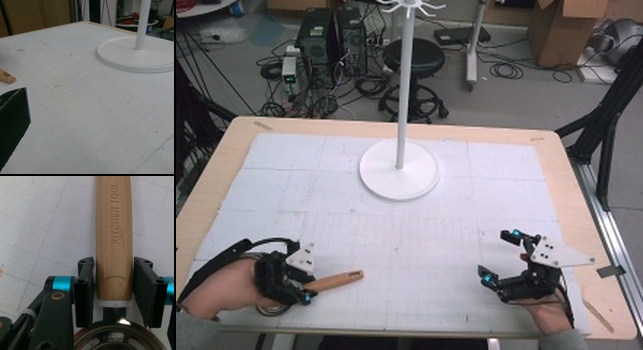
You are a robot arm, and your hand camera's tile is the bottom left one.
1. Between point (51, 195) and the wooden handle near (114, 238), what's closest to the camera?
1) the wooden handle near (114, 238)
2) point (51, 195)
1)
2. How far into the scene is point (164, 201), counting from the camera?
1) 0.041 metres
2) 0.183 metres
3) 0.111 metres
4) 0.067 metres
3)
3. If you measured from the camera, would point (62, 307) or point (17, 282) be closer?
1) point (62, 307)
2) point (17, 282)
1)
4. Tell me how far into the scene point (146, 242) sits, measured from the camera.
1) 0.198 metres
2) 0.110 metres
2)
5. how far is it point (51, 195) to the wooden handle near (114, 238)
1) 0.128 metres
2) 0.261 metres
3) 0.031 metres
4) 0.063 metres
4)
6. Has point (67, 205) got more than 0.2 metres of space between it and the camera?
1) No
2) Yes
1)
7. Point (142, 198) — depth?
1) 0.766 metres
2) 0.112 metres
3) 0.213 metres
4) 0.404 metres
2)
